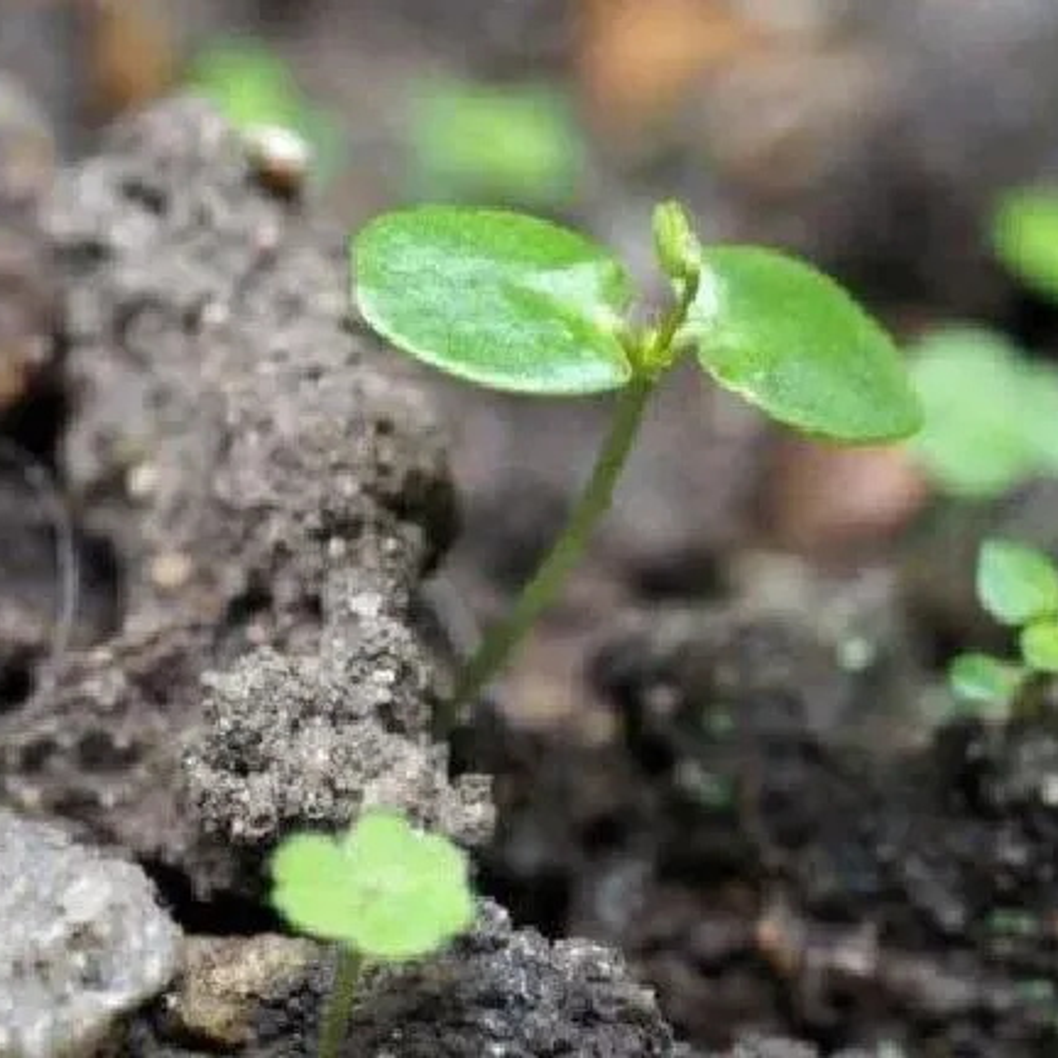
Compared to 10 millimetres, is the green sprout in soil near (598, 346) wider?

Yes

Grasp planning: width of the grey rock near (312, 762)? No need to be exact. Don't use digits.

Eleven millimetres

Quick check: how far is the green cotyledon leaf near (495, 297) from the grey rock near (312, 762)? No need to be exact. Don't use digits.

Nineteen millimetres

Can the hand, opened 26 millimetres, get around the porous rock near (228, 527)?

Yes

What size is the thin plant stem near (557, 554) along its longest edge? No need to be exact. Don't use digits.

Seventeen millimetres

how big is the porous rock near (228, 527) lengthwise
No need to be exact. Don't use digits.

Thirty-three millimetres

